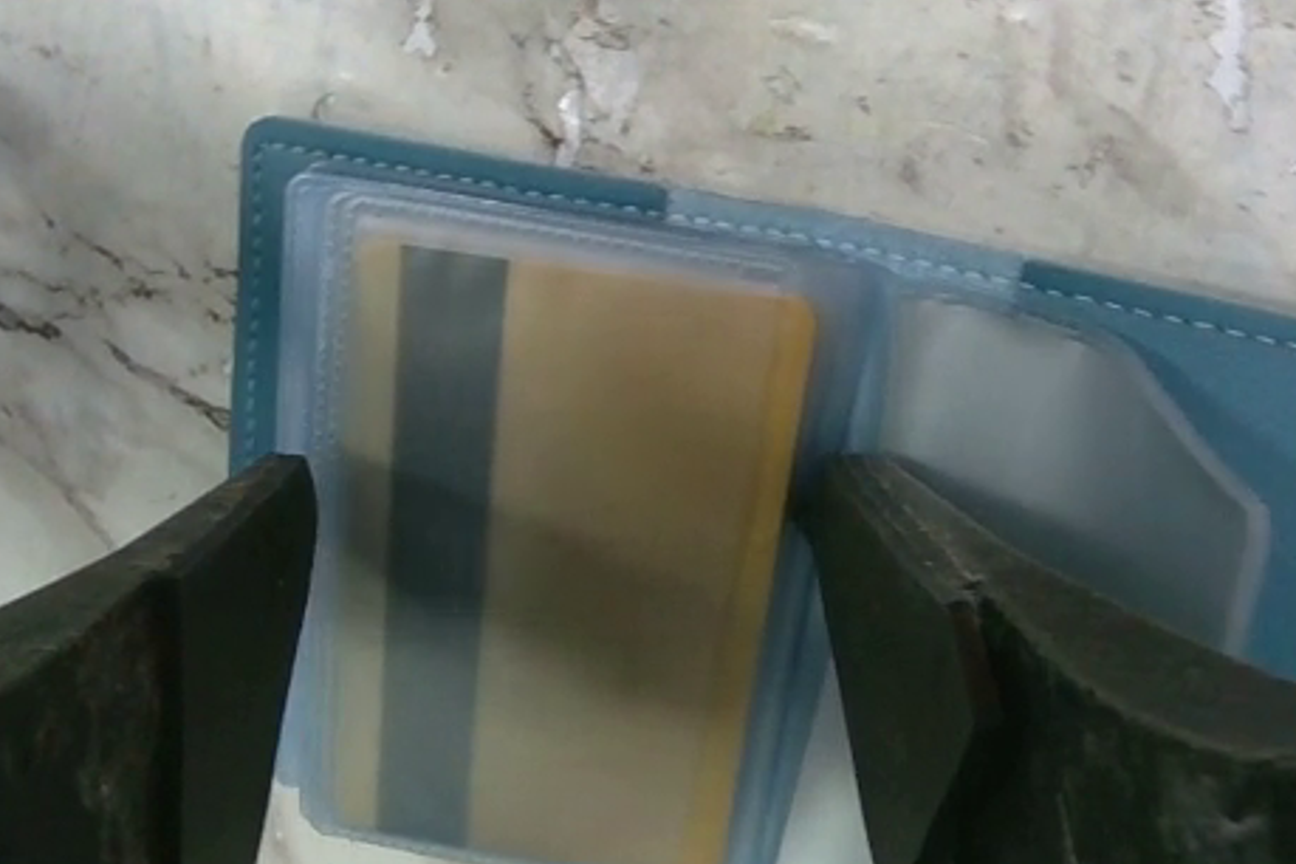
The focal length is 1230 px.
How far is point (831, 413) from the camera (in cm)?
14.3
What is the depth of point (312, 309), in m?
0.172
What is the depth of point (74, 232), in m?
0.193
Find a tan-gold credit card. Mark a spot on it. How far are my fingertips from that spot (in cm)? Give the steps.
Where the fingertips would meet: at (568, 478), depth: about 14.9 cm
Tan-gold credit card: at (568, 391), depth: about 14.2 cm
Forward = object depth - fingertip depth = 14.2 - 14.9 = -0.7 cm
Right of the fingertips: about 0.0 cm
Down from the fingertips: about -1.1 cm
Straight-line distance = sqrt(forward^2 + right^2 + down^2) = sqrt((-0.7)^2 + 0.0^2 + (-1.1)^2) = 1.3 cm
